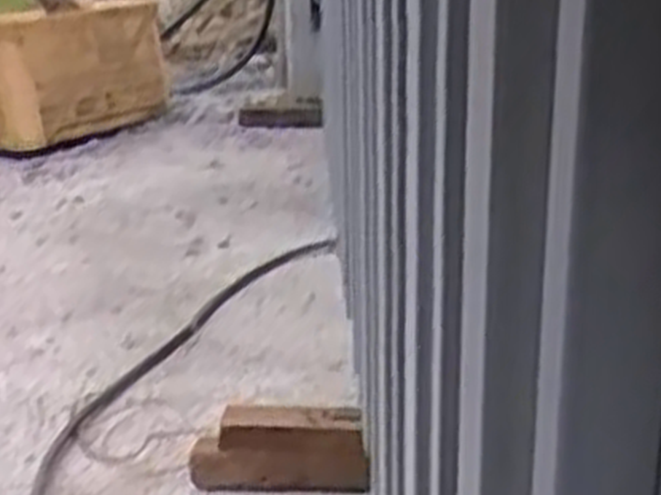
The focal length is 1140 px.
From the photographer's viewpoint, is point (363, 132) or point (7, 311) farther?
point (363, 132)

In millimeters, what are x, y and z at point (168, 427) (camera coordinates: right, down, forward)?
(-194, 215, 1369)

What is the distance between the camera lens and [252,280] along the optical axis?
1.872 metres

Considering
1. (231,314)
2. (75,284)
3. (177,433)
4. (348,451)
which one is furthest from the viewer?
(75,284)

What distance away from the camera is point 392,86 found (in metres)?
2.365

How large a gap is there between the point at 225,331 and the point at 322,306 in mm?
156

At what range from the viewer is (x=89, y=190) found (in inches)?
104.04

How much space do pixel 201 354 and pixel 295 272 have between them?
313 millimetres

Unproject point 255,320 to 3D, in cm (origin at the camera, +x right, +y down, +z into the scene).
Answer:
(-11.7, 11.5, 180.5)

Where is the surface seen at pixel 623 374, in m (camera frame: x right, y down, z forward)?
(0.068, 0.030, 0.261)

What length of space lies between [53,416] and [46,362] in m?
0.207

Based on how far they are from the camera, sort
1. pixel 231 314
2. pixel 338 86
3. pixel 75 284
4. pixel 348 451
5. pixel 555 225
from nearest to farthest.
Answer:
pixel 555 225 → pixel 348 451 → pixel 231 314 → pixel 75 284 → pixel 338 86

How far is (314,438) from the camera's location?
46.91 inches

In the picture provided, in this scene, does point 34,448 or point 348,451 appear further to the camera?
point 34,448

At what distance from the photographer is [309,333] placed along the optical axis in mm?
1740

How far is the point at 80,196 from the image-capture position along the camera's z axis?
2.611 m

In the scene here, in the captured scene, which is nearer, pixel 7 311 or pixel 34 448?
pixel 34 448

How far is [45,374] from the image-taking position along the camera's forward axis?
63.06 inches

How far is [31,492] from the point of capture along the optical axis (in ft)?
4.152

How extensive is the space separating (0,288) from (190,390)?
0.599 meters

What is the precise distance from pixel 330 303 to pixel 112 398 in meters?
0.383

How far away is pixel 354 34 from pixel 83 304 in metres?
1.213

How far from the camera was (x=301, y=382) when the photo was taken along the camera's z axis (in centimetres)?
149.1
